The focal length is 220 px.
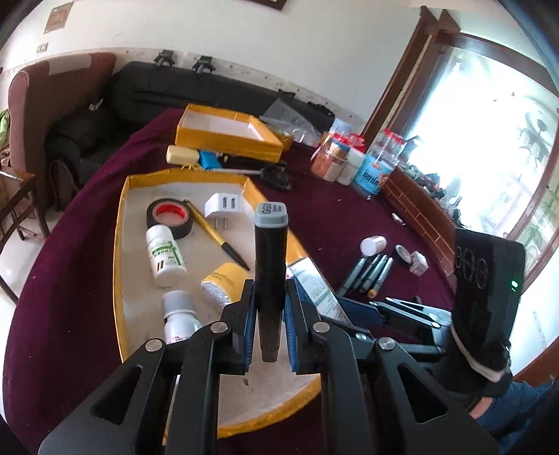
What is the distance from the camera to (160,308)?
16.8 centimetres

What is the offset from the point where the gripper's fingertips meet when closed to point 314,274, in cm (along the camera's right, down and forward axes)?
(3.8, 0.1, 3.8)

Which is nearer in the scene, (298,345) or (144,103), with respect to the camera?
(298,345)

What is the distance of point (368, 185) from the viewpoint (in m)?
0.613

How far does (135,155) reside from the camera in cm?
30.5

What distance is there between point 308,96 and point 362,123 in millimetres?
655

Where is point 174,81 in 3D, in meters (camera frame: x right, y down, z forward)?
(-0.628, -0.996, 1.091)

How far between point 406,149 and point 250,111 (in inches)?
45.32

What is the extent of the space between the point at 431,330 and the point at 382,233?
415mm

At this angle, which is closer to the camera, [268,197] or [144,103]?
[268,197]

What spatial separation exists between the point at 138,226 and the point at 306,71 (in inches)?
71.87

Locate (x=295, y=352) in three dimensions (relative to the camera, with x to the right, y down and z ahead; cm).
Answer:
(1.0, 4.6, 7.2)

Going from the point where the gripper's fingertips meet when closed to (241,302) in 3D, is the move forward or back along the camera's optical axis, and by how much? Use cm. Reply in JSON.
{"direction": "back", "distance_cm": 3.5}

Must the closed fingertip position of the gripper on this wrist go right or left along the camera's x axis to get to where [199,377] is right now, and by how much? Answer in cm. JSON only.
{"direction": "left", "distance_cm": 2.1}

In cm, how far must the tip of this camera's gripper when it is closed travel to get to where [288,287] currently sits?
2.7

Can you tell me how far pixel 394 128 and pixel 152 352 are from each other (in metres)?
1.885

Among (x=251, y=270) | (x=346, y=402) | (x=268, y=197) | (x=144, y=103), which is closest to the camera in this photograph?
(x=346, y=402)

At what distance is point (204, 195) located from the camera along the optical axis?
0.999 ft

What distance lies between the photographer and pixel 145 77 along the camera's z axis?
0.999m

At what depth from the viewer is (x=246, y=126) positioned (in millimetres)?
646

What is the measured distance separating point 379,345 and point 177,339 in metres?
0.127

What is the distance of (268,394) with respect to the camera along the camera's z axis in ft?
0.476

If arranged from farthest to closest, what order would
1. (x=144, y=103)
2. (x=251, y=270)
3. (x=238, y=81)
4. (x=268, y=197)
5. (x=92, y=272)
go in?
(x=238, y=81) > (x=144, y=103) > (x=268, y=197) > (x=251, y=270) > (x=92, y=272)

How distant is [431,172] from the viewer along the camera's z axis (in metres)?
1.150

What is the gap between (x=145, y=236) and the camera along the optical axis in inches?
7.69

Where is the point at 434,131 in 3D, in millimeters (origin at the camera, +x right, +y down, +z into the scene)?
(1286, -768, 1169)
